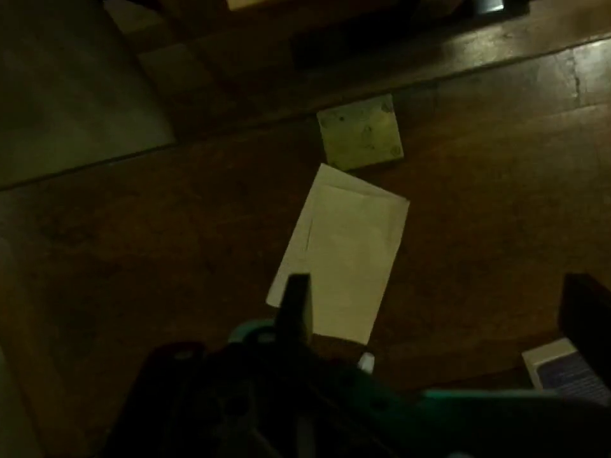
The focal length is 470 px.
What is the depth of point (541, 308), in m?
0.503
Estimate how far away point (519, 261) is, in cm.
49.0
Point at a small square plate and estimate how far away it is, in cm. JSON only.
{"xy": [362, 137], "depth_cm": 46.4}
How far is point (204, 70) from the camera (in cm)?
115.7
